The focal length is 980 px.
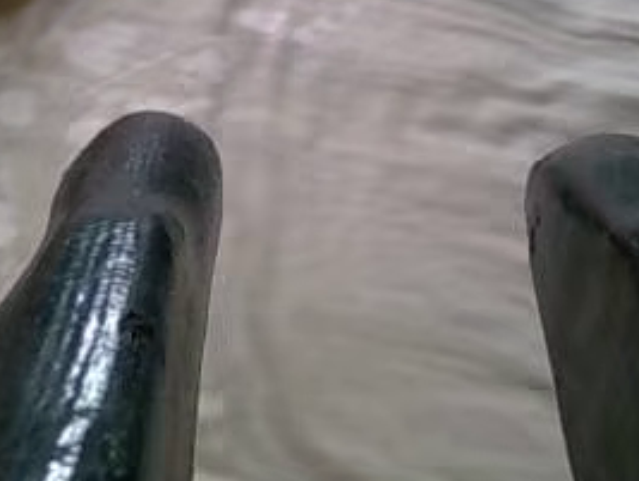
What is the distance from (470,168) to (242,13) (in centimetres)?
13.3

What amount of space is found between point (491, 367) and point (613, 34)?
0.218 m

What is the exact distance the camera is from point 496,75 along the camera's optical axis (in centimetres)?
47.8

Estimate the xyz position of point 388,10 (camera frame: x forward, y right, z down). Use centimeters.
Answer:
(48.5, 3.5, -11.8)

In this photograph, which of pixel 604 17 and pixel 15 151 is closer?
pixel 15 151

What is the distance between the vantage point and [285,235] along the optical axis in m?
0.405

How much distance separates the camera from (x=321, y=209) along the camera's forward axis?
41.5 centimetres

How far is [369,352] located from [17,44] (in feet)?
0.681

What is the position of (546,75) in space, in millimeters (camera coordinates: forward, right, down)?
(485, 115, -84)

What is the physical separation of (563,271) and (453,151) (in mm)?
357

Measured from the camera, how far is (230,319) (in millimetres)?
380

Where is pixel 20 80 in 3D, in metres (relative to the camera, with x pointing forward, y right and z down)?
(0.416, -0.132, -0.070)

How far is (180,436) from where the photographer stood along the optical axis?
7.5cm

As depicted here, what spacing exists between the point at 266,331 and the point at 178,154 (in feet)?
0.961

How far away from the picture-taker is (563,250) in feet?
0.309

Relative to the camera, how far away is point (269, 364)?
0.375 meters

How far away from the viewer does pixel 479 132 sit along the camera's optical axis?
456mm

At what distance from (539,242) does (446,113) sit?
36.1cm

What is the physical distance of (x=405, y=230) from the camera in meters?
0.419
